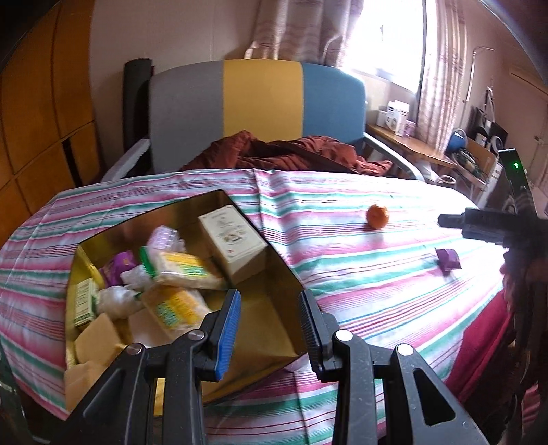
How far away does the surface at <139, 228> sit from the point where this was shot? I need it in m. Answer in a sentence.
I'd say 0.302 m.
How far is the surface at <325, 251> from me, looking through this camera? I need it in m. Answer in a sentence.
The camera is 0.322 m from the surface at <325, 251>.
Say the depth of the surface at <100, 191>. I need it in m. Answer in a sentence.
That's 0.450 m.
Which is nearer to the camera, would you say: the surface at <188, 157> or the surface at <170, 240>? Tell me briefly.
The surface at <170, 240>, by the look of it.
